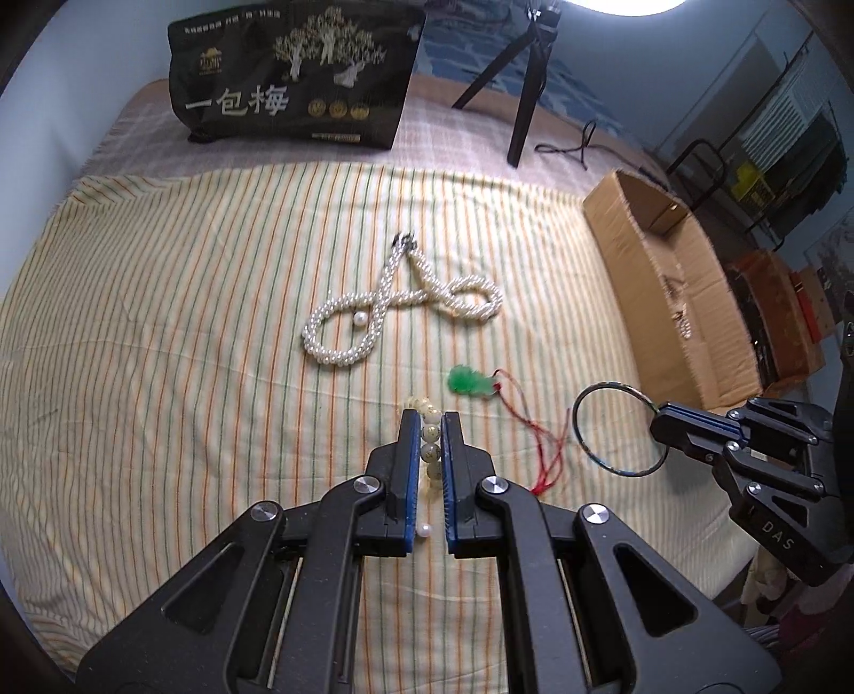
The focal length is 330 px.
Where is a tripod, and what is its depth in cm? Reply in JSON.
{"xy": [529, 80], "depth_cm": 26.6}
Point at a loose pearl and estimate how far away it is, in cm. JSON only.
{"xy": [425, 530], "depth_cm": 16.2}
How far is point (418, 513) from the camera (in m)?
0.168
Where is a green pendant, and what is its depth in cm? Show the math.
Pixel: (470, 382)
Opposite edges: (447, 377), (494, 386)
Apparent size = √((494 − 447)² + (386 − 377)²) = 48 px
Real size ≈ 3.1 cm
Distance = focal length × real size ÷ apparent size = 330 × 3.1 ÷ 48 = 21.3 cm
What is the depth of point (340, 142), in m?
0.272
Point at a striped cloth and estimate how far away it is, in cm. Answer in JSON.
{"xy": [160, 321], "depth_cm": 16.4}
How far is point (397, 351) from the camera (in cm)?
20.2
